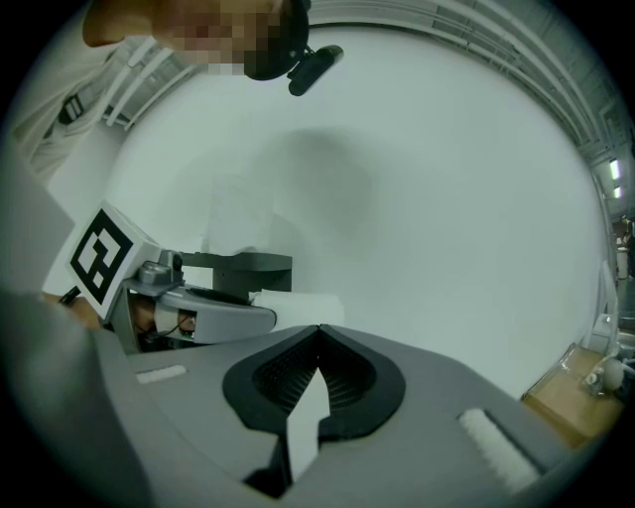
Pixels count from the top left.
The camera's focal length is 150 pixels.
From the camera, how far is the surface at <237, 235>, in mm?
153
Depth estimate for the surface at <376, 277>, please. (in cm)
22.4
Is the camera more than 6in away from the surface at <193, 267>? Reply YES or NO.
YES
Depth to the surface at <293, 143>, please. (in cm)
26.6
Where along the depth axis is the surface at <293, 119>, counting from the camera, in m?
0.274
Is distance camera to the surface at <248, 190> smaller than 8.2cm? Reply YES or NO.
NO
